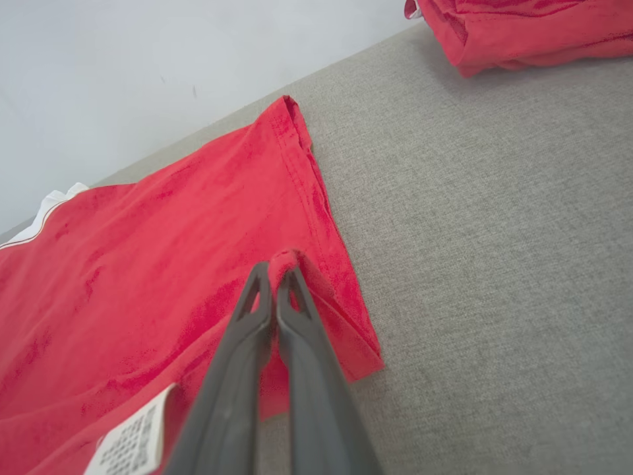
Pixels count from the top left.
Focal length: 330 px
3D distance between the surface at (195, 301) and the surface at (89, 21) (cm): 48.2
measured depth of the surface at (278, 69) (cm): 52.1
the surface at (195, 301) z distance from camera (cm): 18.8
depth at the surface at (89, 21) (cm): 42.9
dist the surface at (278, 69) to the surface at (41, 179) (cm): 48.0
